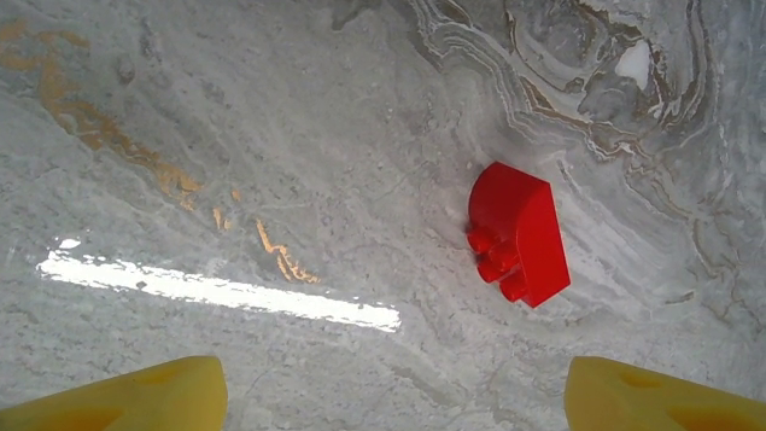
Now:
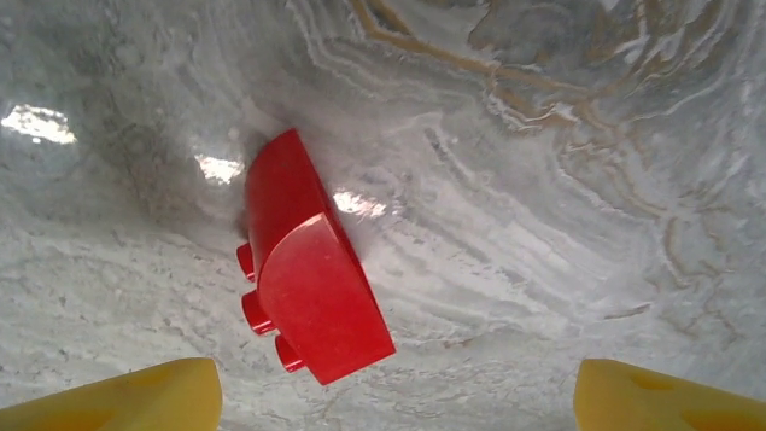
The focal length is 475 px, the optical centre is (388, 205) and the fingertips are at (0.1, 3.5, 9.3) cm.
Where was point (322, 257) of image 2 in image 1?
[545, 212]
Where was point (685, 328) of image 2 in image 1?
[722, 316]
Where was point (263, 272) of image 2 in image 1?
[519, 221]
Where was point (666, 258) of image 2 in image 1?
[697, 252]
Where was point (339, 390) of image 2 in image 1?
[500, 362]
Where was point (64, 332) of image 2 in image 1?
[361, 301]
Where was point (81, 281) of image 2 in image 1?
[379, 262]
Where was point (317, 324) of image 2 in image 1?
[538, 258]
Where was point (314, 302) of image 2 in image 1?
[538, 242]
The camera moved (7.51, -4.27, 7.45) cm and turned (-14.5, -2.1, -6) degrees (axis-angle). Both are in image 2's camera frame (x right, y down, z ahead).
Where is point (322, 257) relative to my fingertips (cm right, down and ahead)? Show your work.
Match in image 1: (545, 212)
Lens distortion: small
Corrected for the turn = (545, 212) rotated by (14.5, 2.1, 6) degrees = (574, 107)
Shift in x = 574 - 322 = 252 px
Pixels from centre = 574 - 388 = 186 px
Depth = (focal length × move right - pixels from centre × move ahead) / shift = (475 × 7.51 - 186 × 7.45) / 252 = (3567.25 - 1385.7) / 252 = 2181.55 / 252 = 8.7 cm
Right of the camera = (x - centre x) × depth / focal length = (322 - 388) × 8.7 / 475 = -1.2 cm
Down from the camera = (y - centre y) × depth / focal length = (257 - 205) × 8.7 / 475 = 1.0 cm
From the fingertips = (right, down, depth) - fingertips = (-1.2, 1.0, 8.7) - (0.1, 3.5, 9.3) = (-1.3, -2.5, -0.6) cm
Between the fingers? no
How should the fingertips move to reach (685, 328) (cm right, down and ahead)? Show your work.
Match in image 1: (722, 316)
Lens distortion: small
Corrected for the turn = (722, 316) rotated by (14.5, 2.1, 6) degrees = (729, 230)
Shift in y = 230 - 328 = -98 px
Pixels from centre = 230 - 205 = 25 px
Depth = (focal length × move down - pixels from centre × move ahead) / shift = (475 × (-4.27) - 25 × 7.45) / (-98) = (-2028.25 - 186.25) / (-98) = -2214.5 / (-98) = 22.6 cm
Right of the camera ≈ 14.3 cm
Down from the camera ≈ 6.0 cm
From the fingertips = (right, down, depth) - fingertips = (14.3, 6.0, 22.6) - (0.1, 3.5, 9.3) = (14.2, 2.5, 13.3) cm
Between the fingers? no
